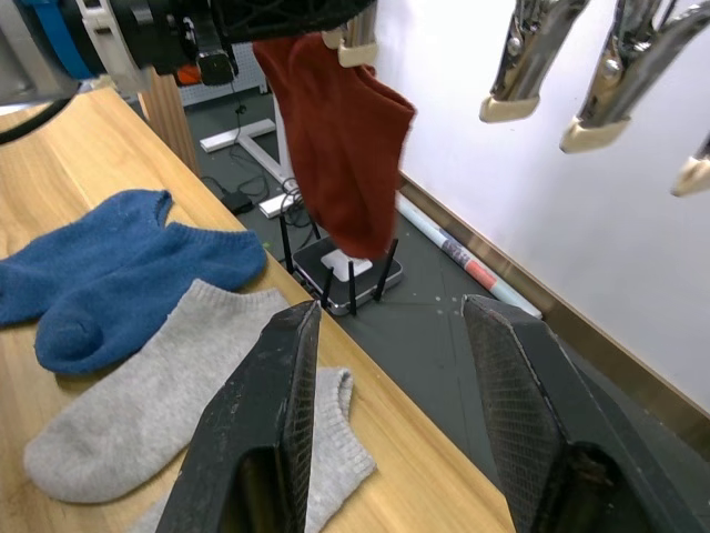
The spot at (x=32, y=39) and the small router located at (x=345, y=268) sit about 99.7 cm from each other.
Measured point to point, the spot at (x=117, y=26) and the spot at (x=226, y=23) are 4.1 cm apart.
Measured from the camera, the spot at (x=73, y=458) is 24.3 cm away.
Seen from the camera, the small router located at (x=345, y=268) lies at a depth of 114.3 cm.
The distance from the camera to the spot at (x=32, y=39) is 15.3 cm.
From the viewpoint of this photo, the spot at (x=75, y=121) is 50.8 cm away.
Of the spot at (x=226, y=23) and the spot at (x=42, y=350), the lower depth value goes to the spot at (x=226, y=23).
